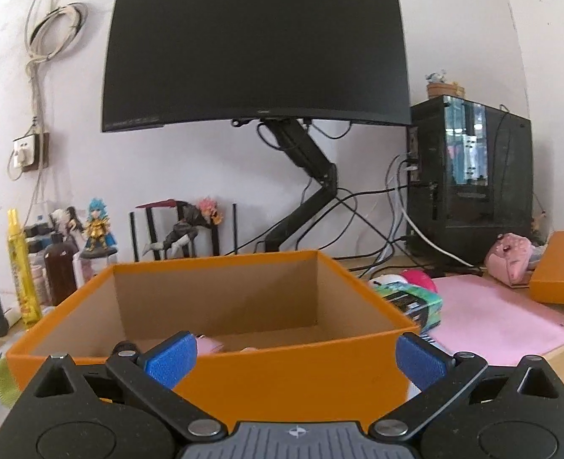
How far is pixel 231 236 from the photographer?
806 mm

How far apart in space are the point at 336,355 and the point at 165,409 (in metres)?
0.135

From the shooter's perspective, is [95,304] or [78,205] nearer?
[95,304]

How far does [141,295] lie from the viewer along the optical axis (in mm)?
395

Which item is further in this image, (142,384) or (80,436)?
(142,384)

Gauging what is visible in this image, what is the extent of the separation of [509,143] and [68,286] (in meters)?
1.114

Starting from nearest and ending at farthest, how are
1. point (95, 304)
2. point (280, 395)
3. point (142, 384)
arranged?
point (142, 384), point (280, 395), point (95, 304)

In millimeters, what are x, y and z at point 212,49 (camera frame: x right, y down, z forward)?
(-129, -328, 497)

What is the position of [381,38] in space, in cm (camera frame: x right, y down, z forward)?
(19.7, -40.2, 54.2)

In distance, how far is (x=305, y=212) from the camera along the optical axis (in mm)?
798

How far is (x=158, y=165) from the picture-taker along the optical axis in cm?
75.8

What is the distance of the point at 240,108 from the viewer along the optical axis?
0.525 meters

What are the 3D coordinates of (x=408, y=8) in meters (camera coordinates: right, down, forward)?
(0.390, -0.733, 0.778)

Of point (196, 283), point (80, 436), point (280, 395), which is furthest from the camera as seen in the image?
point (196, 283)

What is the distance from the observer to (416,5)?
77.9cm

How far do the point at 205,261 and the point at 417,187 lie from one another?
0.638 metres

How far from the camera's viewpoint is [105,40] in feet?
2.213

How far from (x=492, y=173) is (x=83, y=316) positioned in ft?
3.016

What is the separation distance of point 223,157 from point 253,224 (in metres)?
0.190

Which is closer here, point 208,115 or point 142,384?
point 142,384

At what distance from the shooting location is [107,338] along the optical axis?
33.0 cm

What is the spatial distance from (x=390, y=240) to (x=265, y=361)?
76.2cm

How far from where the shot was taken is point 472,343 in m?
0.353
